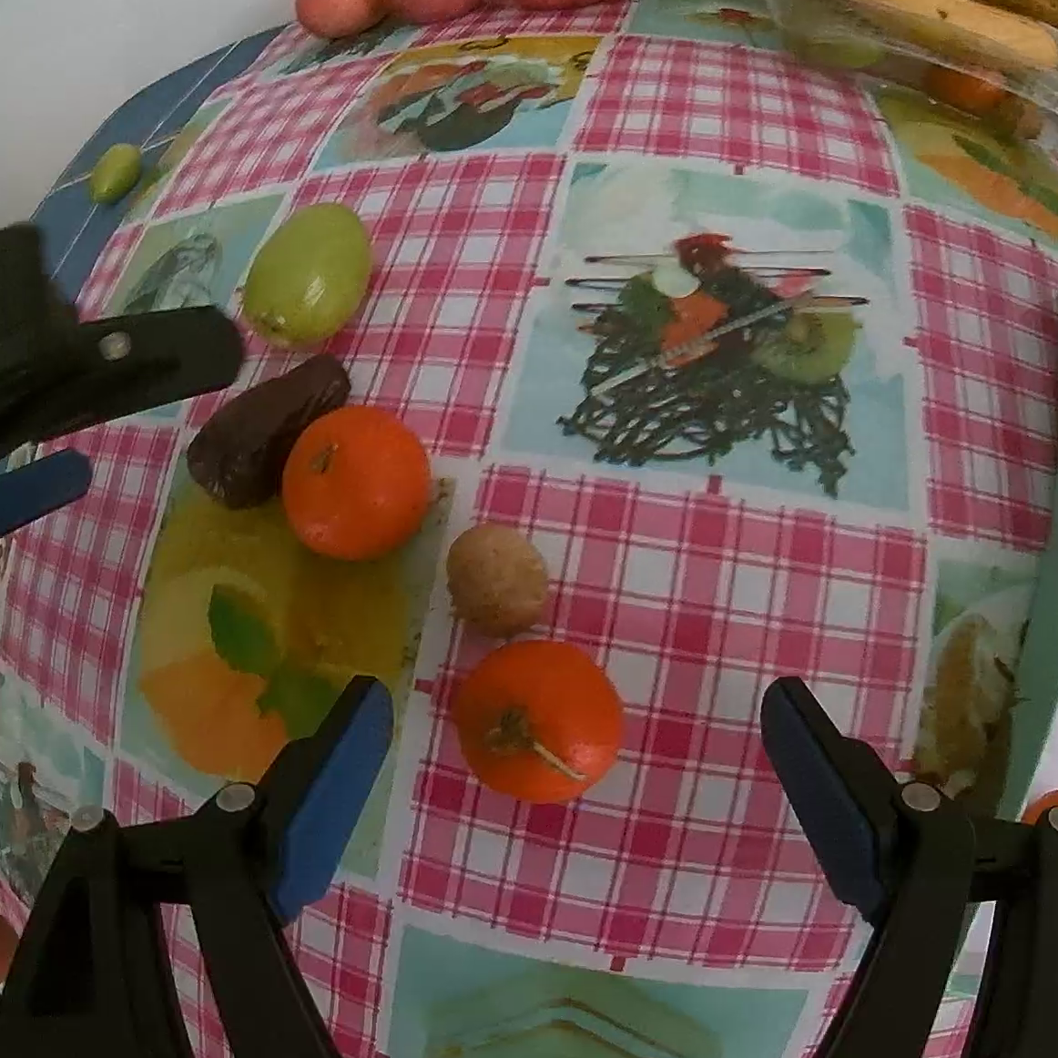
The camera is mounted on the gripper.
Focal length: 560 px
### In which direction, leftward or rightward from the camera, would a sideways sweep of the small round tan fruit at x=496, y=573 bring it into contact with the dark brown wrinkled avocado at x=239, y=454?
Leftward

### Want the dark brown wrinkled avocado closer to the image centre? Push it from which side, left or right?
Left

